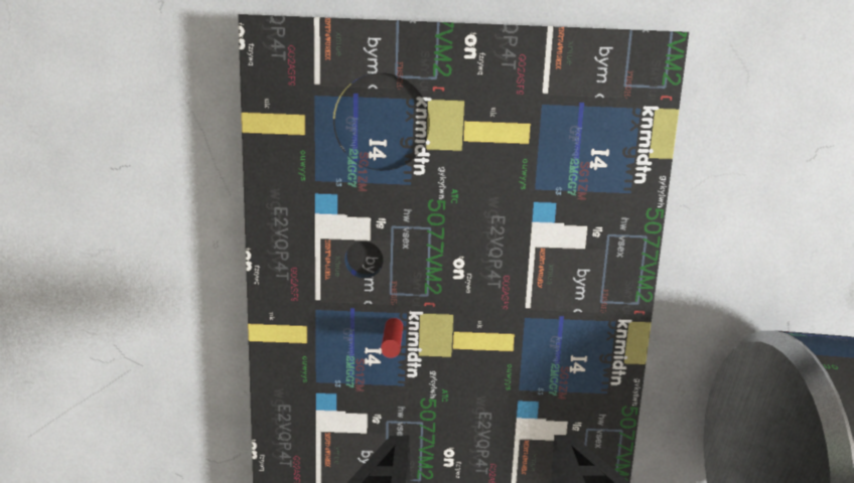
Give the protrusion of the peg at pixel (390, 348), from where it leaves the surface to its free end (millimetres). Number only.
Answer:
20
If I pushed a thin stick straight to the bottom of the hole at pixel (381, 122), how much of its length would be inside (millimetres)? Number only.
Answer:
3
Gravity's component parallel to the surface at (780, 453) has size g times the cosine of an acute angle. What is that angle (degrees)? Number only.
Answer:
0
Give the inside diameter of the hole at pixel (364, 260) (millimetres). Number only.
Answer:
13
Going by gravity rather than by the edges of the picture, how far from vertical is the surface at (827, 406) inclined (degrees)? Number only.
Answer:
25
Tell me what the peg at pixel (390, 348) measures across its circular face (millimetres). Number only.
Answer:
6
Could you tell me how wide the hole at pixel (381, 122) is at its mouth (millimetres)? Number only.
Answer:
32
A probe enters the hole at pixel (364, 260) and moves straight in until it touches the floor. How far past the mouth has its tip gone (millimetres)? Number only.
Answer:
5
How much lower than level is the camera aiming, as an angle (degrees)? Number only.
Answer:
76
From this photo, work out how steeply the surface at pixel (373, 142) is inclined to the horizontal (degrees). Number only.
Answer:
0
